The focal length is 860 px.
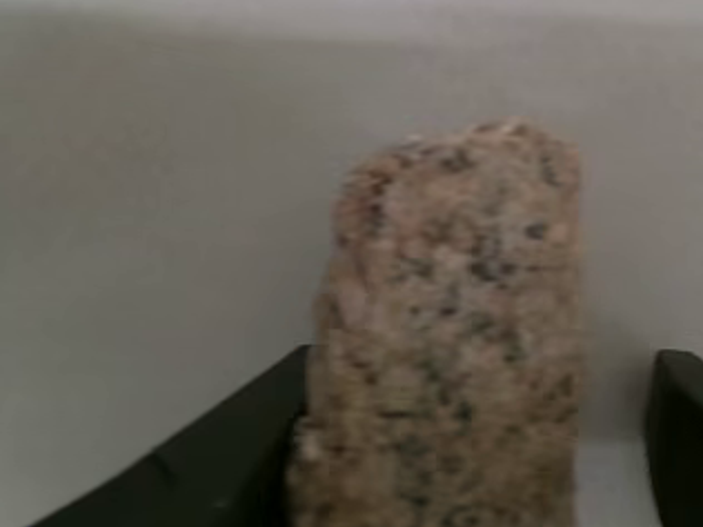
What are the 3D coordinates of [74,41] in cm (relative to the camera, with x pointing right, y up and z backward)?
(-3.7, 3.0, -11.7)

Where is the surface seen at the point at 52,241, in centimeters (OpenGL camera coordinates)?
(-3.9, 0.3, -11.7)

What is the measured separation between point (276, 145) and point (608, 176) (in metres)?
0.04

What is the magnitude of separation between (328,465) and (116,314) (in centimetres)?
4.7

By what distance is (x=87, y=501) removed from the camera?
6.9cm

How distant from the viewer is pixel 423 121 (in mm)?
112

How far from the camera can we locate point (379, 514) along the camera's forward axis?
78 millimetres

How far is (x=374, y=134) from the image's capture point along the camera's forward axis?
113mm

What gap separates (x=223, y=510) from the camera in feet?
0.22

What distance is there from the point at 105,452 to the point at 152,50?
53mm

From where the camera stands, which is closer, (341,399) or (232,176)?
(341,399)

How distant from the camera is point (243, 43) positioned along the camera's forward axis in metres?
0.12

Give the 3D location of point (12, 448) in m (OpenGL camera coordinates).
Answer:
(-0.044, -0.024, -0.118)

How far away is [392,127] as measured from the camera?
0.11 meters

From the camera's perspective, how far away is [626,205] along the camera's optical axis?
0.11 meters

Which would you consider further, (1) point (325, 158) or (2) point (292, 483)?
(1) point (325, 158)

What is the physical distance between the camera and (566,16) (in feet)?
0.37

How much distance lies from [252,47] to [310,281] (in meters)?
0.03

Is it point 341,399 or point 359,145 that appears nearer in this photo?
point 341,399

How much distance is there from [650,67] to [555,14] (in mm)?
14

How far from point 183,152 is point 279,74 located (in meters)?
0.02
